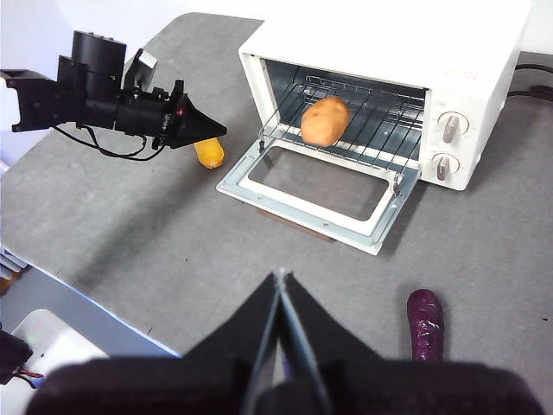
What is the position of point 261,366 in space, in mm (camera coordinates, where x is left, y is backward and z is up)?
(5, -86, -35)

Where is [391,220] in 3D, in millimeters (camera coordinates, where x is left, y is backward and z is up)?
(-154, -552, -21)

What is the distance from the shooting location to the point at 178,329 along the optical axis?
0.565 m

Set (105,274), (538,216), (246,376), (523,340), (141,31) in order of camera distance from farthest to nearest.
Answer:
(141,31) > (105,274) > (538,216) > (523,340) > (246,376)

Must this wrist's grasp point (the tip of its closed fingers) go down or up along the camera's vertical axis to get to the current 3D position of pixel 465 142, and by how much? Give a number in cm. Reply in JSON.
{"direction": "up", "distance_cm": 10.9}

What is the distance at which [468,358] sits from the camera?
473 millimetres

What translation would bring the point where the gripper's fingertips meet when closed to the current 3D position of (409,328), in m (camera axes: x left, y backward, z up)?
(-0.163, -0.373, -0.133)

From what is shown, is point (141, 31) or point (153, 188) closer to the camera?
point (153, 188)

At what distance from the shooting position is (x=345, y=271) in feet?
1.874

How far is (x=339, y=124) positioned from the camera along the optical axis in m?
0.592

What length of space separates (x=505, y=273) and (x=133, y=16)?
1.240 metres

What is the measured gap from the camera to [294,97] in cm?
71.3

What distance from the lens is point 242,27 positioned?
3.344 feet

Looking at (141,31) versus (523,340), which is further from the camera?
(141,31)

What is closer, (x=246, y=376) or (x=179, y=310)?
(x=246, y=376)

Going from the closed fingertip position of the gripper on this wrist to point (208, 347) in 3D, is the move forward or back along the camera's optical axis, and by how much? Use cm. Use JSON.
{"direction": "back", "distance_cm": 5.2}

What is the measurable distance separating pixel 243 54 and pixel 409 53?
245 mm

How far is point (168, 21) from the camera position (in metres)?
1.175

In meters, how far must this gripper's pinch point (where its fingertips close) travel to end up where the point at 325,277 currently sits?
0.448

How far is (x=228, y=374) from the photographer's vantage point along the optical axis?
5.5 centimetres

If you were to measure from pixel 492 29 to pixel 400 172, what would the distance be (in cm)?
21.8

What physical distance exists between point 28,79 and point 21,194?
455 millimetres

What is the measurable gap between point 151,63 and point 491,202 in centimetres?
53.4

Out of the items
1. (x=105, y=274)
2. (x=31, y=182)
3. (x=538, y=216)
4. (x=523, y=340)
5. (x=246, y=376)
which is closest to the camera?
(x=246, y=376)

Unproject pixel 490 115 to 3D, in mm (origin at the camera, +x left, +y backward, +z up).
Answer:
(-274, -519, 120)

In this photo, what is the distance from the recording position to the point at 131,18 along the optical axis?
4.045ft

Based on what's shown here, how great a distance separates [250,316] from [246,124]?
2.403 ft
